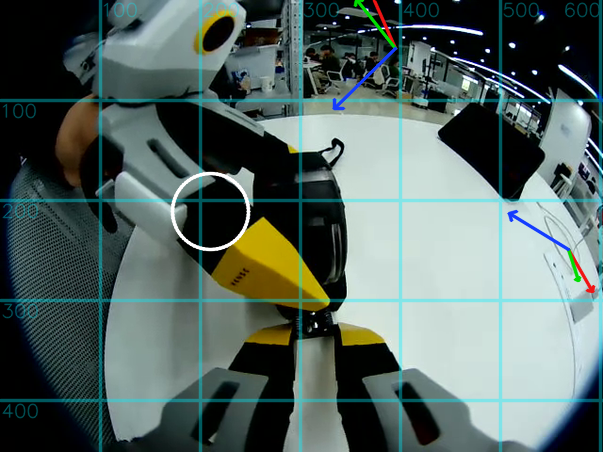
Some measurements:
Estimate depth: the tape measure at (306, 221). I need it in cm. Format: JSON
{"answer_cm": 8.6}
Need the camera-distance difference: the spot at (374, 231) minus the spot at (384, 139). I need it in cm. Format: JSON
{"answer_cm": -13.3}
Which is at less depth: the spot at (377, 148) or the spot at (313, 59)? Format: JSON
{"answer": "spot at (377, 148)"}
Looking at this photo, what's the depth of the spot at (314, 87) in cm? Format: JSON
{"answer_cm": 325.9}
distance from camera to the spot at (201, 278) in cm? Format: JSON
{"answer_cm": 14.8}
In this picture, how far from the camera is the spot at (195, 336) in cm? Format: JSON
{"answer_cm": 11.5}
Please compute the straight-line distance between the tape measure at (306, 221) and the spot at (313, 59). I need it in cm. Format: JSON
{"answer_cm": 485.7}
